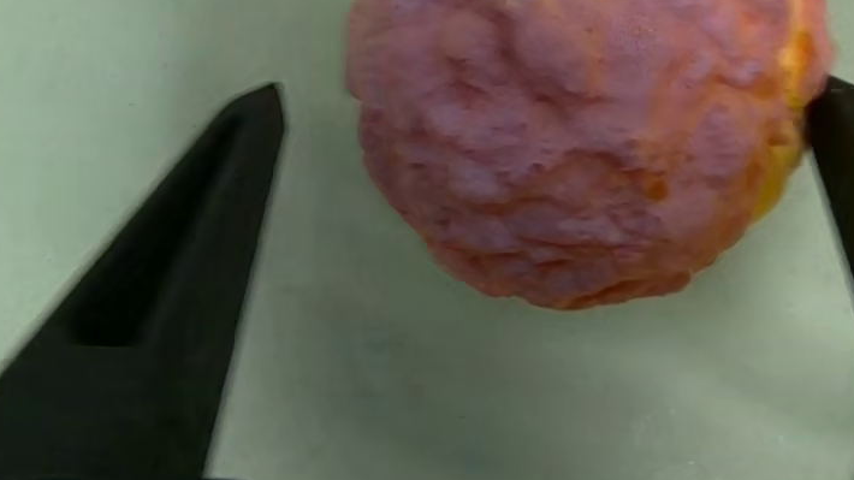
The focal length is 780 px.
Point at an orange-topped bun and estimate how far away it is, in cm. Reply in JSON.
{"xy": [591, 51], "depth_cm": 8.9}
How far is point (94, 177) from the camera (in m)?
0.150
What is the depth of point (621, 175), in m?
0.092
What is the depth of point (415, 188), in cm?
9.9
